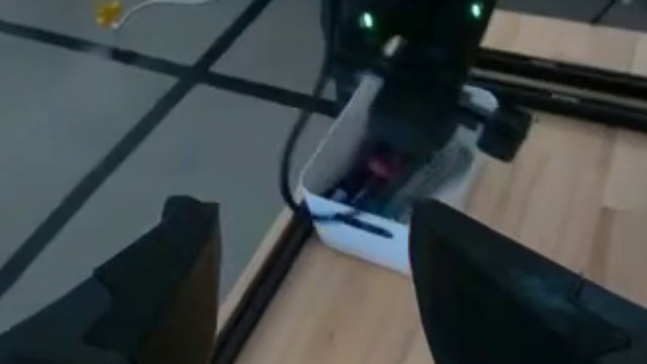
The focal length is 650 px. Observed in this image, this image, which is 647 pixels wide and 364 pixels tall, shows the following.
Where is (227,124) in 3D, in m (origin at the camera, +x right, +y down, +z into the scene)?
(-0.311, -0.188, 2.064)

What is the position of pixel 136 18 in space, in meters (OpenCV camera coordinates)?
(-0.770, -0.670, 2.551)

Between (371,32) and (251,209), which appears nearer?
(371,32)

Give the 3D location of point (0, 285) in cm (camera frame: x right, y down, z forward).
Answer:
(-86.8, 28.0, 169.4)

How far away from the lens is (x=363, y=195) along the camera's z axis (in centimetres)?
64.9

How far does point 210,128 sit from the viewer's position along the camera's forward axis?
206.4cm

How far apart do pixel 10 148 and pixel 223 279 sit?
959 millimetres

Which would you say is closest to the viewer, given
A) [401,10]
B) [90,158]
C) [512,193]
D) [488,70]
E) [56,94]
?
[401,10]

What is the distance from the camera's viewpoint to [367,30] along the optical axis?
18.10 inches

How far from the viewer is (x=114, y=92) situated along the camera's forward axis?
7.305 ft

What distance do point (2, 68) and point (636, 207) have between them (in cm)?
237.1

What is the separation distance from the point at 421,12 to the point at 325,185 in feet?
0.734

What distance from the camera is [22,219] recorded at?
1850 millimetres

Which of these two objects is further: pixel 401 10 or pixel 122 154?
pixel 122 154

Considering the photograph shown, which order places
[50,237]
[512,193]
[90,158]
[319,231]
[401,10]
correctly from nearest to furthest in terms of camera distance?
[401,10], [319,231], [512,193], [50,237], [90,158]

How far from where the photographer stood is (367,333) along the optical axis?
585mm

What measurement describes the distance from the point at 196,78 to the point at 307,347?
1794mm

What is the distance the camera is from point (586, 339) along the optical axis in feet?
0.218

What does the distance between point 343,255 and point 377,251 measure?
4.5cm

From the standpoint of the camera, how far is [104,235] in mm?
1790

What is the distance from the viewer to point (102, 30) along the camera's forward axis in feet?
8.231

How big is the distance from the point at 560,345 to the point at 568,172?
66.4cm

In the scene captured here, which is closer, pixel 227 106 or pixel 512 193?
pixel 512 193
